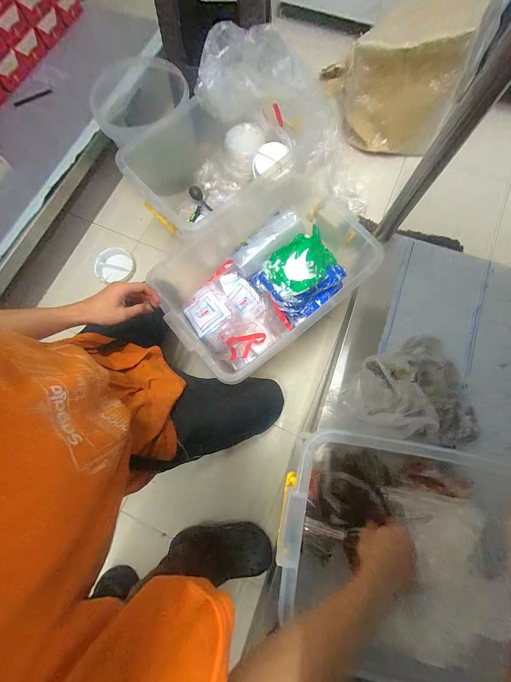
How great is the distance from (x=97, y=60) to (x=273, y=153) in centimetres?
80.8

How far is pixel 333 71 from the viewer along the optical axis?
1108 millimetres

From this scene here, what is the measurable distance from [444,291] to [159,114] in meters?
1.022

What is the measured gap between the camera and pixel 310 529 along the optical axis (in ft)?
1.549

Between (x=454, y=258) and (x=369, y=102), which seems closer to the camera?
(x=454, y=258)

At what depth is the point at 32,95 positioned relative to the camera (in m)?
0.872

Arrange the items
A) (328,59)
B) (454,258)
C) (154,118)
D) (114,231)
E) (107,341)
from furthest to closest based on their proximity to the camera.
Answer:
(328,59) > (114,231) > (154,118) > (454,258) > (107,341)

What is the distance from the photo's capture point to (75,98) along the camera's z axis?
3.022 ft

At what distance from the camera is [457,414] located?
530 mm

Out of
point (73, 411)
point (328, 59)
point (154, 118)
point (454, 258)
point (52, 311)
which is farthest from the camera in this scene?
point (328, 59)

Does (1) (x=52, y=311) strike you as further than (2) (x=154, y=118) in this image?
No

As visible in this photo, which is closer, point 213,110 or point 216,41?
point 216,41

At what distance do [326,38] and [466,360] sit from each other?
1.671 metres

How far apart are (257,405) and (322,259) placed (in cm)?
46.3

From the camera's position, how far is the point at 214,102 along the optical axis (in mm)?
787

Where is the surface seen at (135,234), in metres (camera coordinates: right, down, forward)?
(-0.443, -0.392, 0.922)

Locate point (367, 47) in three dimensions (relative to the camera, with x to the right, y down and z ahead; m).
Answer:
(0.353, -0.928, 0.789)

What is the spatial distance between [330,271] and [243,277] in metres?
0.261

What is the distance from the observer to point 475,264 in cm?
66.0

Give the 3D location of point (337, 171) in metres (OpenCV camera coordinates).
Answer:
(0.334, -0.688, 1.013)

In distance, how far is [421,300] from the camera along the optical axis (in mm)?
688

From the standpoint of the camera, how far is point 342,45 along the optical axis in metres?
1.198

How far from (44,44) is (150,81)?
0.386 metres
